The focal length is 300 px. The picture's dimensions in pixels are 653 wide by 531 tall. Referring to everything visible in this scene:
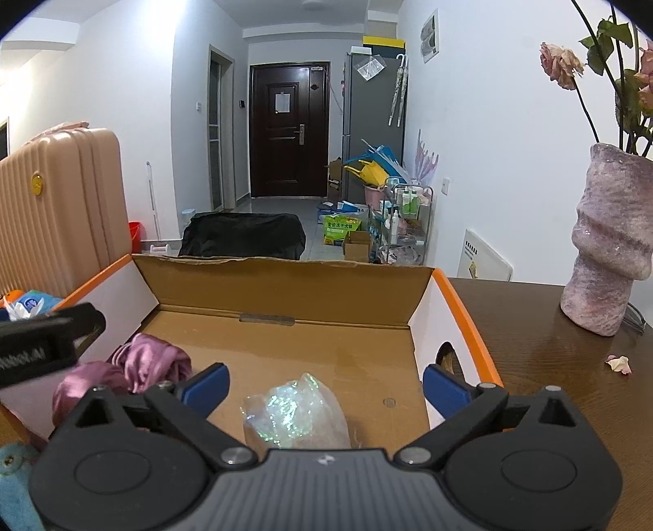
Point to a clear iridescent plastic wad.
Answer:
(296, 413)

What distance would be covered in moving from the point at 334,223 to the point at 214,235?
4.893ft

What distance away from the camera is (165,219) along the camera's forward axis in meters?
2.415

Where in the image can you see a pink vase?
(608, 245)

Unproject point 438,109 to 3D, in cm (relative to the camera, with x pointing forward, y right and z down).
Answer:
(151.0, 67.1, -112.4)

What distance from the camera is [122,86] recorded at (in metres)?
1.746

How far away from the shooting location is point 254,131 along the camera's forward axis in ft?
13.139

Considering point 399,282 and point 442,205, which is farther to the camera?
point 442,205

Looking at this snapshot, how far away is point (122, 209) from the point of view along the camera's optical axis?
36.4 cm

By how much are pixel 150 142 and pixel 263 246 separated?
6.463 ft

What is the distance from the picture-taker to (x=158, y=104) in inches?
74.29

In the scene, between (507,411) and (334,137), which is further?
(334,137)

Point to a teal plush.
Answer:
[16,486]

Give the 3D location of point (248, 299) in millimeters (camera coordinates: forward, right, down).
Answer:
(301, -80, 5)

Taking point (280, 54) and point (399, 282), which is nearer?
point (399, 282)

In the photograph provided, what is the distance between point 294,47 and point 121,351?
476.1 centimetres

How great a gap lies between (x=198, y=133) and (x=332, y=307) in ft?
10.094

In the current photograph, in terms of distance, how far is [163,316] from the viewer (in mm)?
308

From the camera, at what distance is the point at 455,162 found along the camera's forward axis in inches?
53.04

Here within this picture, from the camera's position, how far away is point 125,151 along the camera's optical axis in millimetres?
2065
